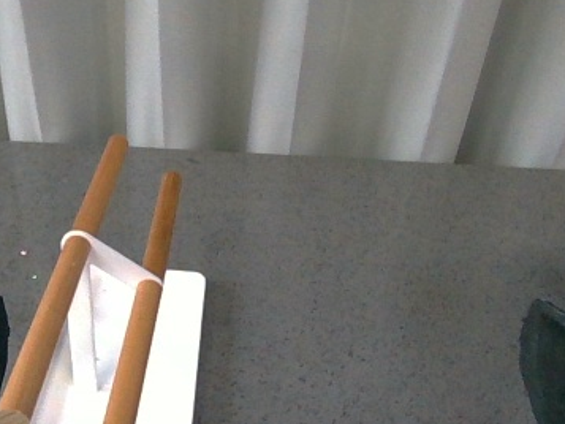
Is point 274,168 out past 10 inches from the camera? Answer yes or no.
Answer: Yes.
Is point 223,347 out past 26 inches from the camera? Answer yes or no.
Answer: No.
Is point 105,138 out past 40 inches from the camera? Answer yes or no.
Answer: No.
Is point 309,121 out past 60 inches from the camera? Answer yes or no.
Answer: No.
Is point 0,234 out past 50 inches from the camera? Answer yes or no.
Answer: No.
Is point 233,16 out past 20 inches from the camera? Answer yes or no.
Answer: Yes.
